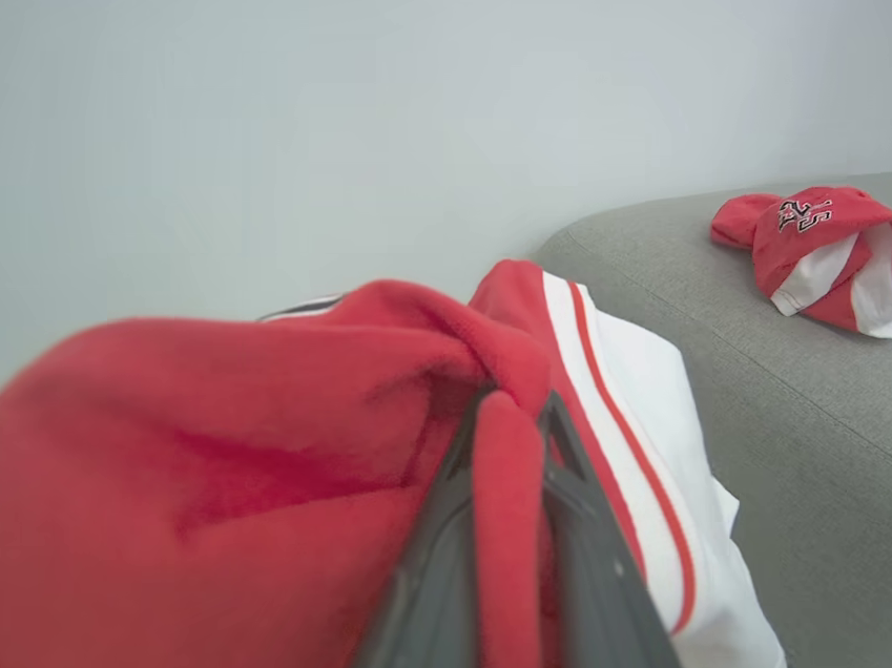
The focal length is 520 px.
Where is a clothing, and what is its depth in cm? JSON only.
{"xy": [844, 255], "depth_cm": 42.5}
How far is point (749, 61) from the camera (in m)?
0.697
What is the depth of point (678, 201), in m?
0.690
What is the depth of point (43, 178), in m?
0.354
